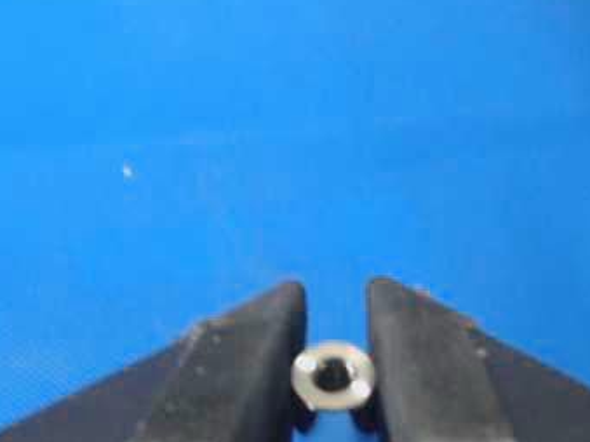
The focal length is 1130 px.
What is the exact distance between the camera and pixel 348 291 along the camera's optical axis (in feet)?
0.85

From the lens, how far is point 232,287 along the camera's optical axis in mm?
260

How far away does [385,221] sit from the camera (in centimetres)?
27.3

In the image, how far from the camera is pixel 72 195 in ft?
0.90

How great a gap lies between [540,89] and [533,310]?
0.241 feet

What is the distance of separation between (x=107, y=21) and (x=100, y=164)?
0.172ft

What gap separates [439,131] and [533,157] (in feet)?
0.08

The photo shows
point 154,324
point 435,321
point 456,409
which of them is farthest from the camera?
point 154,324

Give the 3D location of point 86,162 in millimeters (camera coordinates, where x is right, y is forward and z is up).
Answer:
(-51, 282, 14)

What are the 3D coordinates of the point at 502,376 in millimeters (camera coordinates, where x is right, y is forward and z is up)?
(19, 105, -15)

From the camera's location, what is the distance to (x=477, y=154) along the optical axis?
288mm

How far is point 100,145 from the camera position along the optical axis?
286 mm

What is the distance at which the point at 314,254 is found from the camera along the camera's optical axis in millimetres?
267

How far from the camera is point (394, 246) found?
0.881ft

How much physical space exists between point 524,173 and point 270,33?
0.267 feet

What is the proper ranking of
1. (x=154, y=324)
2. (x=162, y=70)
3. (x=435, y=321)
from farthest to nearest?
(x=162, y=70), (x=154, y=324), (x=435, y=321)

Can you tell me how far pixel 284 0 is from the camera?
1.060ft

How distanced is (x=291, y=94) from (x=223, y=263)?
5.8 centimetres

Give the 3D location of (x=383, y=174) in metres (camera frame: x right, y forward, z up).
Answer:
(0.022, 0.283, 0.012)

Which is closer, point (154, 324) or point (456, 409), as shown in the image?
point (456, 409)

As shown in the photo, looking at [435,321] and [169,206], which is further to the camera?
[169,206]

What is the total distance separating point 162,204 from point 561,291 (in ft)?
0.32
